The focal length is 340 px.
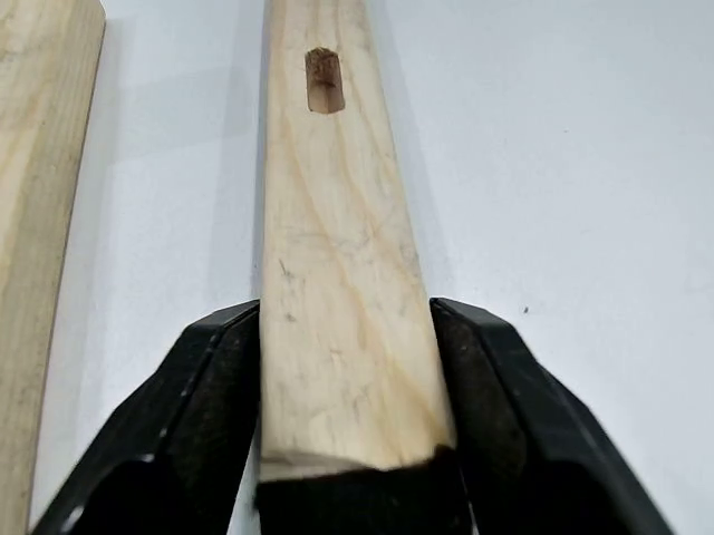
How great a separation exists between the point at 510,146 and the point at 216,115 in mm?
117

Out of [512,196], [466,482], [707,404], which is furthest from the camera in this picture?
[512,196]

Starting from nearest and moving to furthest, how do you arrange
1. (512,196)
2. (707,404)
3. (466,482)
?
(466,482), (707,404), (512,196)

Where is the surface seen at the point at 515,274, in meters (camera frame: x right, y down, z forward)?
(0.053, -0.005, 0.109)

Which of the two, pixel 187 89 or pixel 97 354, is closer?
pixel 97 354

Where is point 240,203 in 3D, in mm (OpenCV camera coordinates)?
(-40, -31, 122)

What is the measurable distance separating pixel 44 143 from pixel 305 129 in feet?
0.29

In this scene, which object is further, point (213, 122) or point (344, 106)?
point (213, 122)

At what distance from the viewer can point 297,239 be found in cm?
8.8

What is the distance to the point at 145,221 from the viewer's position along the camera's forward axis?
120 mm

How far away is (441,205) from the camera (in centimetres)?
12.0

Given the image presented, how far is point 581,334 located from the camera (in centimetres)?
10.1

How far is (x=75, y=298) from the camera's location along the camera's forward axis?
10.9 cm

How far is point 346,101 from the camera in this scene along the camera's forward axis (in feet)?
0.35

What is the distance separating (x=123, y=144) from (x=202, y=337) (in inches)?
4.45

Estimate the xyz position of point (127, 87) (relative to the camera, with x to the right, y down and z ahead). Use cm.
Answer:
(-9.8, -8.8, 14.7)

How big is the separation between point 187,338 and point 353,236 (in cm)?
4.6

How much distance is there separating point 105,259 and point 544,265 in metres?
0.14

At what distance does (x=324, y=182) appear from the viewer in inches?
3.83

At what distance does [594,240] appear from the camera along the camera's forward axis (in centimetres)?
11.3

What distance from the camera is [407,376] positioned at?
0.241ft

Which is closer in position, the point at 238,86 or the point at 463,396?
the point at 463,396
